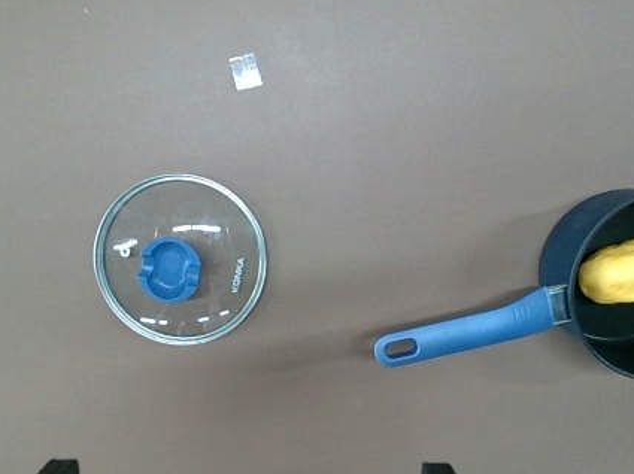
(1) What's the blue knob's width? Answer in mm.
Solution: 52 mm.
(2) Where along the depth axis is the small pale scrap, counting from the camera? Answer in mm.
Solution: 551 mm.
